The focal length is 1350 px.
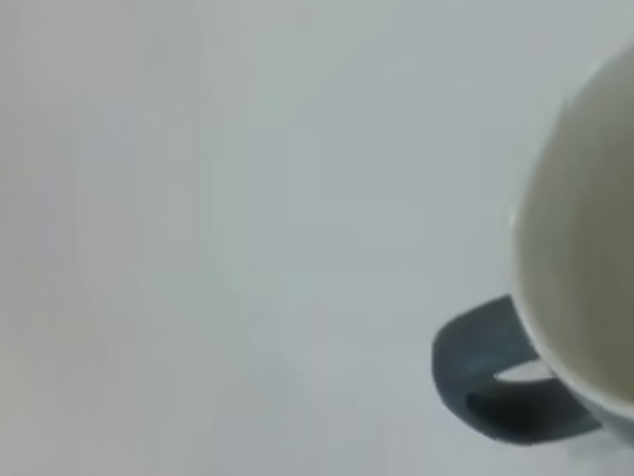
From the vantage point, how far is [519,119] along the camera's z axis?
0.364m

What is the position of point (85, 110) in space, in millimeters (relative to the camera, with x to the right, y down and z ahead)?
(-82, -46, 493)

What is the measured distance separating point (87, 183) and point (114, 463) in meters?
0.105

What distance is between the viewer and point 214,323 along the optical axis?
41.8 cm

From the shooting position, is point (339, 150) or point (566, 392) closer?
point (566, 392)

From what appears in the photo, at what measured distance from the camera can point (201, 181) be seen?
17.37 inches

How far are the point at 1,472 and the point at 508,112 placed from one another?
0.705ft

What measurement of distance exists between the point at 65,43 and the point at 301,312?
6.88 inches

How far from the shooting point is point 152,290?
0.441 m

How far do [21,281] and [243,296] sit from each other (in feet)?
0.359

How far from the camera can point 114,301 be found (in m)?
0.451

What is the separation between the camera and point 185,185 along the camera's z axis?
1.463 feet

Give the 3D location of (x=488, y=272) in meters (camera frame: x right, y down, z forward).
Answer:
(0.045, 0.009, 0.356)

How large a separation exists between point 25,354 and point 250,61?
12.8 cm

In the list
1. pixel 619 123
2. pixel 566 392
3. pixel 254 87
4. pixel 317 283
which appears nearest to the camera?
pixel 619 123

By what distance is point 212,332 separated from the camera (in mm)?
417

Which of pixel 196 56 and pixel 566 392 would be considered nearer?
pixel 566 392

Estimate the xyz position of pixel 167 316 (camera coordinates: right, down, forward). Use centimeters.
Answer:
(-4.7, 2.5, 43.2)

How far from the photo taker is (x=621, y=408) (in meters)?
0.227

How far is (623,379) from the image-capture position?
23.6 centimetres

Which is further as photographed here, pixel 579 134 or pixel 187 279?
pixel 187 279

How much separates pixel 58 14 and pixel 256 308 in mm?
173

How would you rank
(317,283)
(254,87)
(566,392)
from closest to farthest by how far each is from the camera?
1. (566,392)
2. (317,283)
3. (254,87)
